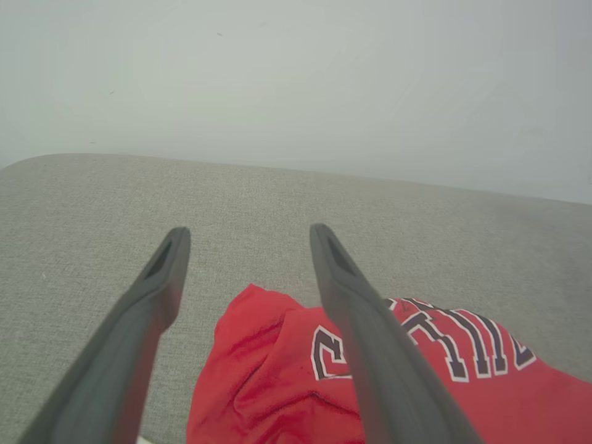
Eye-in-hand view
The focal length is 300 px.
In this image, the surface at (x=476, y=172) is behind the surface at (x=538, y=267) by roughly 353 millimetres.
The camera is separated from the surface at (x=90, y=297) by 230 millimetres.
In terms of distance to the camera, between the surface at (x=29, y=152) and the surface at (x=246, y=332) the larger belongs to the surface at (x=29, y=152).
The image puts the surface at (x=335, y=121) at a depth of 613 millimetres.
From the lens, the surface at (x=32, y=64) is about 499 millimetres away.
